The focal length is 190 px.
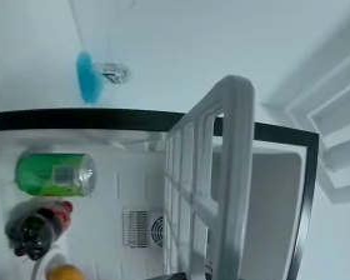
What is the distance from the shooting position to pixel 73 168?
9.26 inches

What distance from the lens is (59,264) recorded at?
295mm

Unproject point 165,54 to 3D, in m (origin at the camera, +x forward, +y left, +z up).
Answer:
(0.637, 0.034, 0.292)

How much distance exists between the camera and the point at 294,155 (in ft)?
0.725

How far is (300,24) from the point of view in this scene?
511 millimetres

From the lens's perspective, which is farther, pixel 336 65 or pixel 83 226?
pixel 336 65

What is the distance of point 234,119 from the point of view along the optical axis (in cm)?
6.5

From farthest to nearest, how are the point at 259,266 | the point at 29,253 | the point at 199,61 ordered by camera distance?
1. the point at 199,61
2. the point at 259,266
3. the point at 29,253

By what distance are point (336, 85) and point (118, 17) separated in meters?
0.973

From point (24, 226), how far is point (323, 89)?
1.165m

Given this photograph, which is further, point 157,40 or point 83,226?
point 157,40

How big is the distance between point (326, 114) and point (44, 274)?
136.4 centimetres

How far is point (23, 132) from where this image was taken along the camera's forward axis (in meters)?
0.173

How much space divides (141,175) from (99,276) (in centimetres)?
24.4

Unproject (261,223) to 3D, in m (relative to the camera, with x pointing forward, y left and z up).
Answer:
(0.260, -0.139, -0.130)

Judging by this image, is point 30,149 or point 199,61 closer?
point 30,149

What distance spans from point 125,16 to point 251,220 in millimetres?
592

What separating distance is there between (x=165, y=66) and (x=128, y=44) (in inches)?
6.26

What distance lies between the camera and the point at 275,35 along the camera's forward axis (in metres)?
0.566

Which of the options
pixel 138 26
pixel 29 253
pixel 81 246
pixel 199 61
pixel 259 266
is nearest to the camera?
pixel 29 253

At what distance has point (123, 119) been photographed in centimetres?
17.9

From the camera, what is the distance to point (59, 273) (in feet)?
0.856

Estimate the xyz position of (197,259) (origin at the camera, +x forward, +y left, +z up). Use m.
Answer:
(0.088, -0.011, -0.065)
